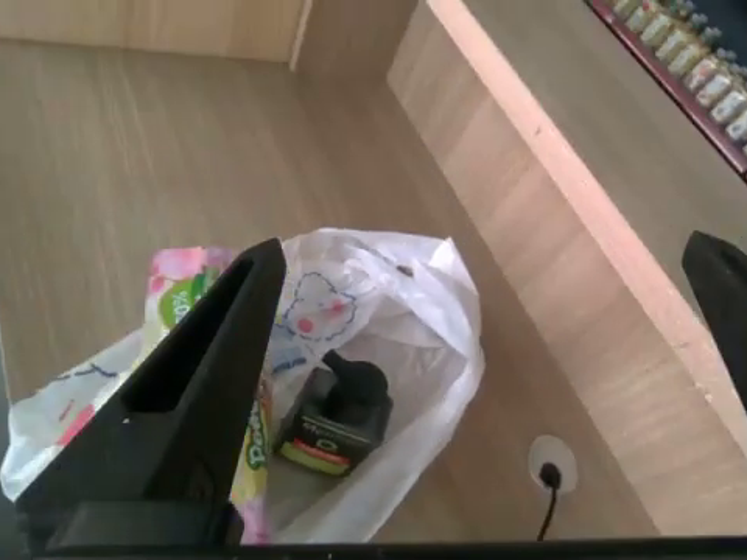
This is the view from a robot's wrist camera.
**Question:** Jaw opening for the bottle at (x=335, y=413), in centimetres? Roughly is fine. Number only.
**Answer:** 6

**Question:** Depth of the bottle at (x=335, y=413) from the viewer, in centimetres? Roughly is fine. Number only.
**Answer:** 32

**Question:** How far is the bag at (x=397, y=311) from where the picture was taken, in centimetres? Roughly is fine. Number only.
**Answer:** 48

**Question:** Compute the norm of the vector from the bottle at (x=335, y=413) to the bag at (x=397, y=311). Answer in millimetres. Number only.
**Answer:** 166

